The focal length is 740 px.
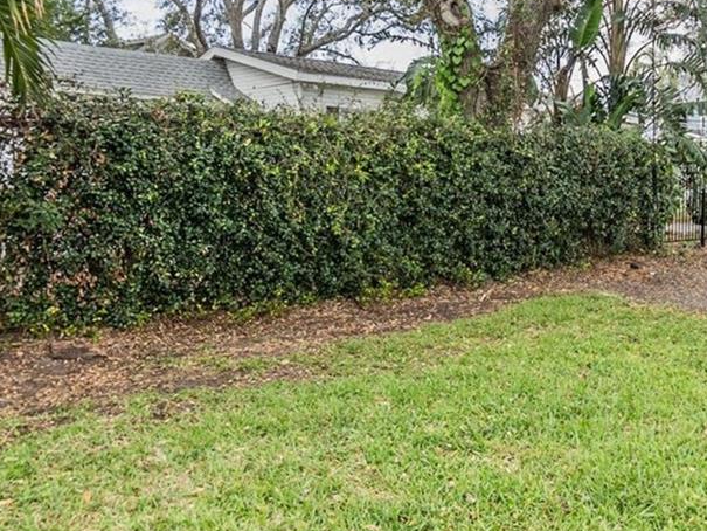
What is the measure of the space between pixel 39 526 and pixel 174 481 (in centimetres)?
59

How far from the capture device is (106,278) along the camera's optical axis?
6.77m

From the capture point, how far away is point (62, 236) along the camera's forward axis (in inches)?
257

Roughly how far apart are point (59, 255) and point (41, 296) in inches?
14.4

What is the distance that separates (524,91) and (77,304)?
6.51 m

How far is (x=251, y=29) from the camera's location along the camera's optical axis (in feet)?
74.9

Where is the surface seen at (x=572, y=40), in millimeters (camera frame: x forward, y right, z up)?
(12151, 3849, 3937)

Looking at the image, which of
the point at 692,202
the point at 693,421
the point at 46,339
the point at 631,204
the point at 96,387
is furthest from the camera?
the point at 692,202

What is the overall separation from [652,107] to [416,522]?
10565 mm

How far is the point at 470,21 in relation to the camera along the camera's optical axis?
387 inches

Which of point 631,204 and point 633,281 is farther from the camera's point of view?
point 631,204

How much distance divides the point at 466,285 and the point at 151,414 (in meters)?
4.84

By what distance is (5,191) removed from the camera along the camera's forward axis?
630 centimetres

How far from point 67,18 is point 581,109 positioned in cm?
1317

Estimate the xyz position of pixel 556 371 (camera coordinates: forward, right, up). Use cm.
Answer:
(515, 148, -74)

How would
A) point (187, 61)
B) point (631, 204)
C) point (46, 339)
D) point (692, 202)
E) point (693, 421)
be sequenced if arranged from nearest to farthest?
point (693, 421) → point (46, 339) → point (631, 204) → point (692, 202) → point (187, 61)

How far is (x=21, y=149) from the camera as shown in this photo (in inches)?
250

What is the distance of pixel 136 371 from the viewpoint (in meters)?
5.69

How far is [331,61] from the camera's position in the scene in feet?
67.7

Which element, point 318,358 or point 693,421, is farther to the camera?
point 318,358

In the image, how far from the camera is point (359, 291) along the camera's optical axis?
8.00 m

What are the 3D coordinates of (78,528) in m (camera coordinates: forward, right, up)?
(3.31, -1.10, -1.06)

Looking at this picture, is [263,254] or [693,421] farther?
[263,254]
